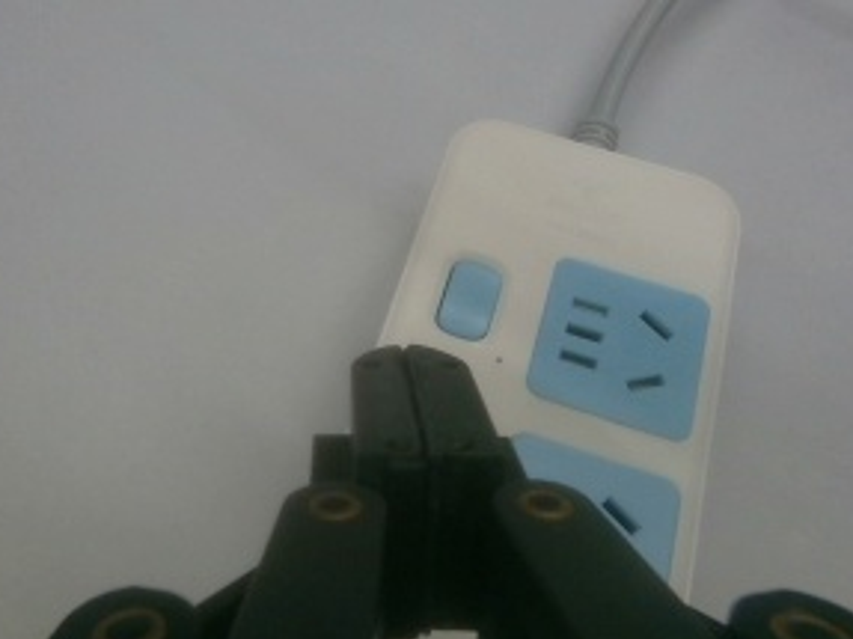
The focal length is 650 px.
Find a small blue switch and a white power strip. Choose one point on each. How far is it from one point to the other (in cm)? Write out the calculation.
Small blue switch: pixel (468, 301), depth ≈ 14.0 cm
White power strip: pixel (569, 349), depth ≈ 13.6 cm
Difference across the image ≈ 2.3 cm
Depth difference = 14.0 - 13.6 = 0.4 cm
Total distance = √(difference across the image² + depth difference²) = √(2.3² + 0.4²) = 2.3 cm
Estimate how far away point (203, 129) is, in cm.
19.1
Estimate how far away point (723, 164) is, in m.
0.191
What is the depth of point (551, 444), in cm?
12.8
